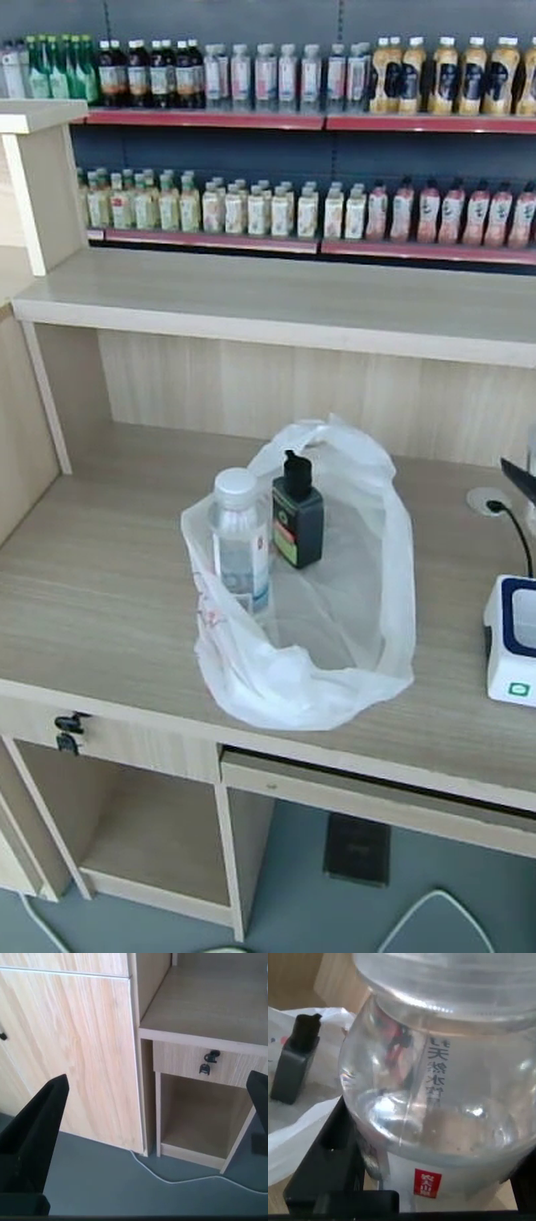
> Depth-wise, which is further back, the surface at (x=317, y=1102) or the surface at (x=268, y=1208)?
The surface at (x=317, y=1102)
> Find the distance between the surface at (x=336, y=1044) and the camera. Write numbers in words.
Three hundred ninety-seven millimetres
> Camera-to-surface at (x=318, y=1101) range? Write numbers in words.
Three hundred ninety-seven millimetres
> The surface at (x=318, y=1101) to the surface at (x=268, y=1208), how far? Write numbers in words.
One hundred eighty millimetres
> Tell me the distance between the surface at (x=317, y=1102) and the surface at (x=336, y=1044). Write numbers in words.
Ninety-eight millimetres
